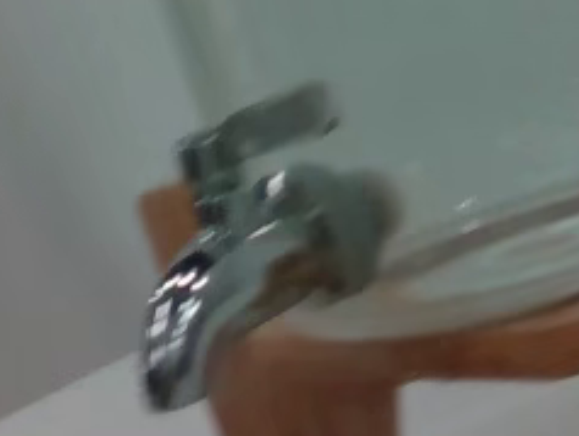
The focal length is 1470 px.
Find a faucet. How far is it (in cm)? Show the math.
Position in the image: (290, 239)
Edge pixels: (178, 159), (282, 312)
Apparent size = √((282 - 178)² + (312 - 159)²) = 185 px
Physical size ≈ 4.1 cm
Depth = focal length · physical size / apparent size = 1470 · 4.1 / 185 = 32.6 cm
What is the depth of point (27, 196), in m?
0.884
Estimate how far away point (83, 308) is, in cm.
87.5
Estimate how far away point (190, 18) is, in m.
0.357
